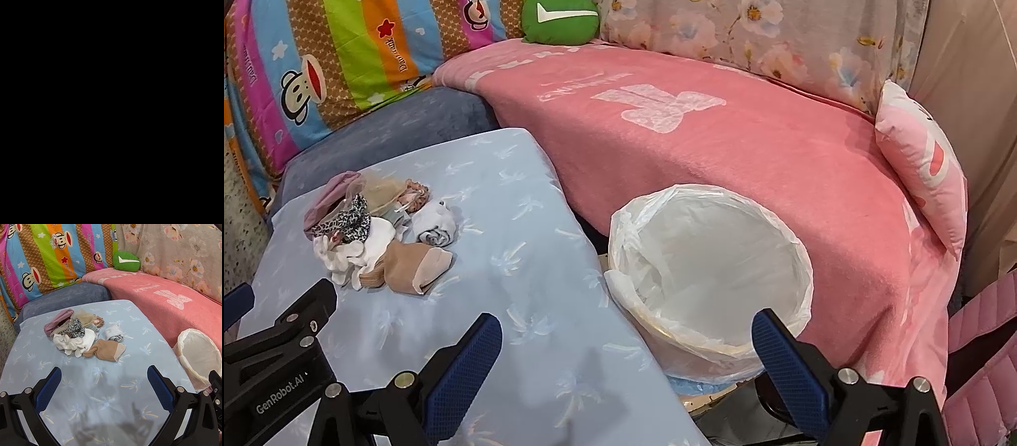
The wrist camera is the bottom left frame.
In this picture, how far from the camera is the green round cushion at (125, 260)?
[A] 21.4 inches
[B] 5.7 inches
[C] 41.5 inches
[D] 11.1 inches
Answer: [C] 41.5 inches
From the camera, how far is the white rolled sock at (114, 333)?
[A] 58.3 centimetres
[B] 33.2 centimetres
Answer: [B] 33.2 centimetres
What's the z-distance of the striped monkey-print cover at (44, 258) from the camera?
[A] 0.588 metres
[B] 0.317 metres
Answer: [A] 0.588 metres
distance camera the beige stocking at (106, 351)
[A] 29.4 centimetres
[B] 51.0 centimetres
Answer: [A] 29.4 centimetres
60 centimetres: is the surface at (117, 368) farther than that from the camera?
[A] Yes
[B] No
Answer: [B] No
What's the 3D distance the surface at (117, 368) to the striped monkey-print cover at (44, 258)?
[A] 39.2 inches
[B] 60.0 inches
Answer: [A] 39.2 inches
